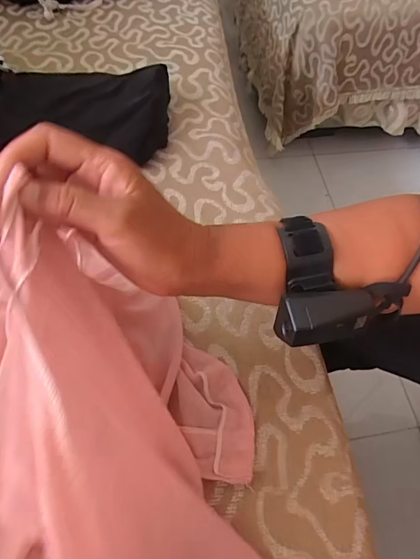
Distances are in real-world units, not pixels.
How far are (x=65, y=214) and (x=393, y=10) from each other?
36.49 inches

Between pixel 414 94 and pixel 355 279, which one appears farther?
pixel 414 94

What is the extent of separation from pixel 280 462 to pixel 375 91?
0.95 m

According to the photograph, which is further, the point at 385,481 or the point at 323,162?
the point at 323,162

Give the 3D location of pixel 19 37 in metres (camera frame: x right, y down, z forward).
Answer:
(-0.301, -0.401, 0.707)

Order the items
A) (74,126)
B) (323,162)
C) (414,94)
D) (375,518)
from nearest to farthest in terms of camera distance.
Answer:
1. (74,126)
2. (375,518)
3. (414,94)
4. (323,162)

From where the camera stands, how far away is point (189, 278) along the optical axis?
0.893ft

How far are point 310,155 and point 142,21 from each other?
23.89 inches

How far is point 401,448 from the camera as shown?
0.72 meters

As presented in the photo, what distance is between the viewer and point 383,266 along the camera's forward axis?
0.29 m

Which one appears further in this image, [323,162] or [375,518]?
[323,162]

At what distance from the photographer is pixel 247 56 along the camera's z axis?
117.6 cm

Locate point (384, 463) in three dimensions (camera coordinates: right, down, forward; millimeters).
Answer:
(333, 342, 707)

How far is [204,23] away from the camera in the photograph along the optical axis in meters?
0.74

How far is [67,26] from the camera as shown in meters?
0.71

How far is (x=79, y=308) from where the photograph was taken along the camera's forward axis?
0.824ft

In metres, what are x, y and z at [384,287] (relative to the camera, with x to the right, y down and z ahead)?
(0.135, 0.006, 0.287)

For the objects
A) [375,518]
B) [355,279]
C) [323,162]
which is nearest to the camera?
[355,279]

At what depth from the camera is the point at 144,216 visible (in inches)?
9.61

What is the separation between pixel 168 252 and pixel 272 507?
0.21m

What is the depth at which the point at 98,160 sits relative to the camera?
0.26m

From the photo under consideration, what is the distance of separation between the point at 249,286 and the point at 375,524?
1.967 ft

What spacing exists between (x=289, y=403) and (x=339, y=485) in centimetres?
7.6
